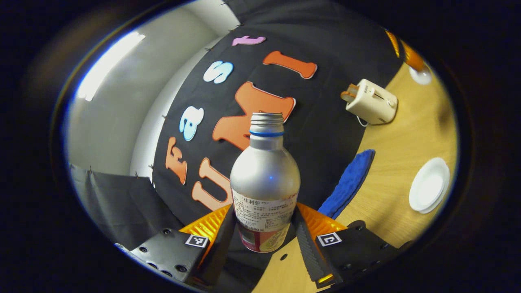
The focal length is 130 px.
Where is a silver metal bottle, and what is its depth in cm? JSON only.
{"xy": [265, 176], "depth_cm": 8.5}
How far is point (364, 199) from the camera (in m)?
0.241
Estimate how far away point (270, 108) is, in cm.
54.0
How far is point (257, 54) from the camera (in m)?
0.609
